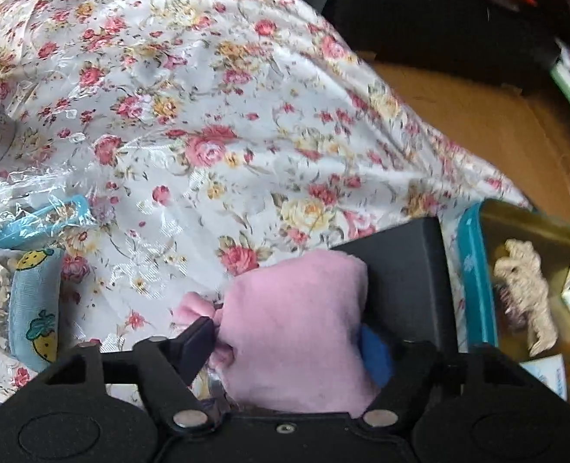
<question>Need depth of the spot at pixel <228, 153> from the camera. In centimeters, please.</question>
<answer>Roughly 20.2 centimeters from the viewpoint.</answer>
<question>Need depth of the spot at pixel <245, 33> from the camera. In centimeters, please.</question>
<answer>Roughly 28.7 centimeters from the viewpoint.</answer>
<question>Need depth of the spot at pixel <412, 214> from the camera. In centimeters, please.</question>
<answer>Roughly 22.7 centimeters from the viewpoint.</answer>
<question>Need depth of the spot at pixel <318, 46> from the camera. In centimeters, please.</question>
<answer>Roughly 29.5 centimeters from the viewpoint.</answer>
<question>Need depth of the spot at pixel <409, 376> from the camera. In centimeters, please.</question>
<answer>Roughly 7.4 centimeters from the viewpoint.</answer>
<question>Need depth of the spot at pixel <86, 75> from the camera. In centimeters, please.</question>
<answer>Roughly 23.6 centimeters from the viewpoint.</answer>
